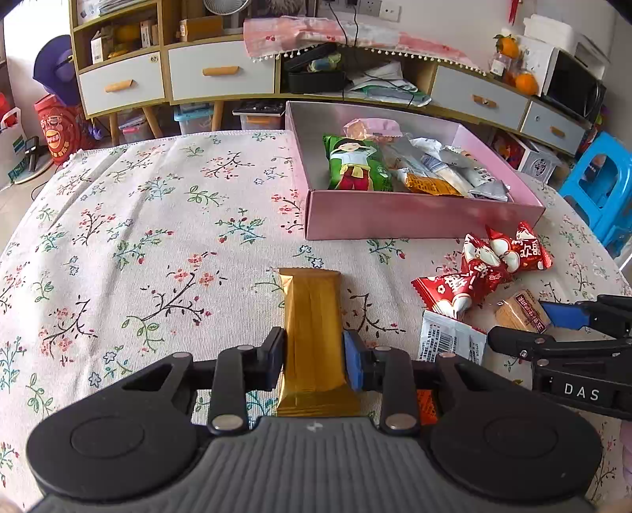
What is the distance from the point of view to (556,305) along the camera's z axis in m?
0.175

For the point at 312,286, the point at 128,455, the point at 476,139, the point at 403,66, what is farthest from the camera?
the point at 403,66

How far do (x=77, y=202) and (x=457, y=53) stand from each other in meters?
1.179

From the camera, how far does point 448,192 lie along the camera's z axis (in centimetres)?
20.7

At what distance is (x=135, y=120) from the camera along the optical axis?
86.5cm

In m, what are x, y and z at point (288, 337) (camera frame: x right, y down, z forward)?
(-0.012, 0.035, 0.145)

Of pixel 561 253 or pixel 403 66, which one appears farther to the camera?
pixel 403 66

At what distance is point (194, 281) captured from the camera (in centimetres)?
18.6

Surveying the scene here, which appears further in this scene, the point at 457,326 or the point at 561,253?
the point at 561,253

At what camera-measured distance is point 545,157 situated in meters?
0.971

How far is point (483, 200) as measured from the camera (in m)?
0.209

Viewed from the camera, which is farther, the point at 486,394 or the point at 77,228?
the point at 77,228

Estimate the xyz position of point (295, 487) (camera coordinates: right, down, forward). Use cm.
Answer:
(-0.3, 3.9, 4.2)

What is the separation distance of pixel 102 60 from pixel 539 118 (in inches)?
68.63

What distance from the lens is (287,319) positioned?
15.4 cm

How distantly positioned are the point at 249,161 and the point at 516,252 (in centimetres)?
27.0

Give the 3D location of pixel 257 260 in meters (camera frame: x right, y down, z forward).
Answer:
(-0.039, -0.005, 0.202)

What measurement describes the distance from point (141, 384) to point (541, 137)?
1.517m

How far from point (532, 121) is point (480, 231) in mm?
1181

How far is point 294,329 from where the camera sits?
149 millimetres

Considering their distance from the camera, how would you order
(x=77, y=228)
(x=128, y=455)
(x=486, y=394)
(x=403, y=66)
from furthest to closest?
(x=403, y=66)
(x=77, y=228)
(x=486, y=394)
(x=128, y=455)

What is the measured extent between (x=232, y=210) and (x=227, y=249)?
45 mm

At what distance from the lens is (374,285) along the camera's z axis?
197mm
